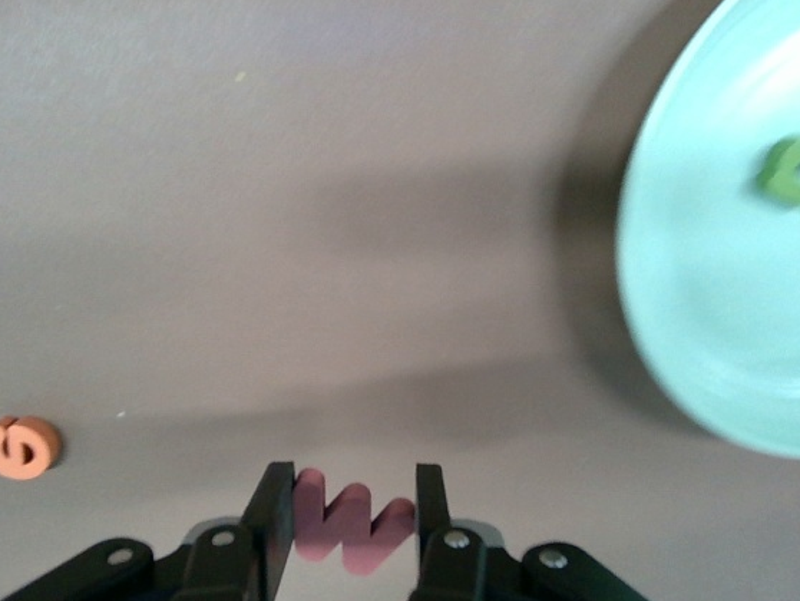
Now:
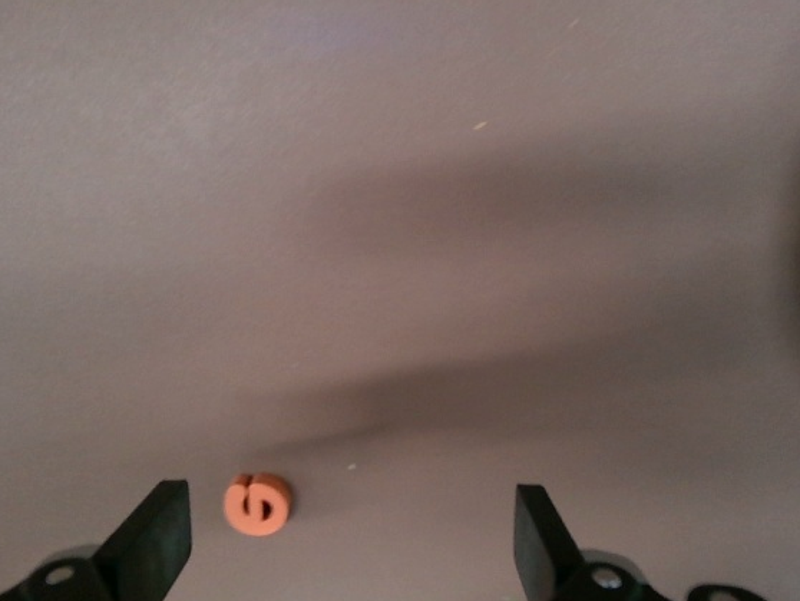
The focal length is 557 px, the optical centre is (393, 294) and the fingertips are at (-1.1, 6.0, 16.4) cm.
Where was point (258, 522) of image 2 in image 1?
[17, 465]
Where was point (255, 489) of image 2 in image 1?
[17, 432]
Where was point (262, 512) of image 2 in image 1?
[23, 456]
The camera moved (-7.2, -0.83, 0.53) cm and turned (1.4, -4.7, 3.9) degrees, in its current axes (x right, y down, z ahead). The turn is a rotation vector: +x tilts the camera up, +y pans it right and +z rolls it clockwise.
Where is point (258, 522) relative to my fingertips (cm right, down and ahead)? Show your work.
Same point in image 1: (17, 465)
Lens distortion: small
With the camera's turn undone = (17, 465) rotated by (-1.4, 4.7, -3.9) degrees = (90, 494)
Disparity in x = 90 - 258 = -168 px
Pixels from centre = 90 - 393 = -303 px
Depth = (focal length · move right - pixels from centre · move ahead) / disparity = (557 · (-7.2) - (-303) · 0.53) / (-168) = (-4010.4 - (-160.59)) / (-168) = -3849.81 / (-168) = 22.9 cm
Right of the camera = (x - centre x) · depth / focal length = (258 - 393) · 22.9 / 557 = -5.6 cm
Down from the camera = (y - centre y) · depth / focal length = (522 - 294) · 22.9 / 557 = 9.4 cm
From the fingertips = (right, down, depth) - fingertips = (-5.6, 9.4, 22.9) - (-1.1, 6.0, 16.4) = (-4.5, 3.4, 6.5) cm
Between the fingers? no
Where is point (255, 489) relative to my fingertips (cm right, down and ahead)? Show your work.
Same point in image 1: (17, 432)
Lens distortion: small
With the camera's turn undone = (17, 432) rotated by (-1.4, 4.7, -3.9) degrees = (88, 462)
Disparity in x = 88 - 255 = -167 px
Pixels from centre = 88 - 393 = -305 px
Depth = (focal length · move right - pixels from centre · move ahead) / disparity = (557 · (-7.2) - (-305) · 0.53) / (-167) = (-4010.4 - (-161.65)) / (-167) = -3848.75 / (-167) = 23.0 cm
Right of the camera = (x - centre x) · depth / focal length = (255 - 393) · 23.0 / 557 = -5.7 cm
Down from the camera = (y - centre y) · depth / focal length = (489 - 294) · 23.0 / 557 = 8.1 cm
From the fingertips = (right, down, depth) - fingertips = (-5.7, 8.1, 23.0) - (-1.1, 6.0, 16.4) = (-4.6, 2.1, 6.6) cm
Between the fingers? no
